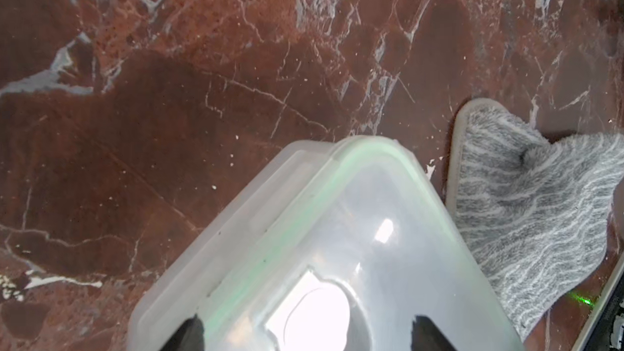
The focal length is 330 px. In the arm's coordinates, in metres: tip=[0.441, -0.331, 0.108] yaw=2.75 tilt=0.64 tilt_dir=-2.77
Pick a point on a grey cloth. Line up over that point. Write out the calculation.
Grey cloth: pixel (529, 195)
Going straight down, the gripper lands at: (225, 239)
Error right in the picture ≈ 0.244 m
Error up in the picture ≈ 0.003 m
Picture right, in the arm's axes = (cos(yaw), sin(yaw)) = (cos(2.75), sin(2.75)) = (-0.924, 0.382)
Picture up, in the arm's axes = (-sin(yaw), cos(yaw)) = (-0.382, -0.924)
Move = error right × picture right + error up × picture up = 0.244 × (-0.924, 0.382) + 0.003 × (-0.382, -0.924) = (-0.227, 0.090) m
New position = tip + move = (0.441, -0.331) + (-0.227, 0.090) = (0.214, -0.241) m
Distance to move = √((-0.227)² + 0.090²) = 0.244 m
Lined up before moving (within 0.02 m)? 0.244 ≥ 0.02, so no
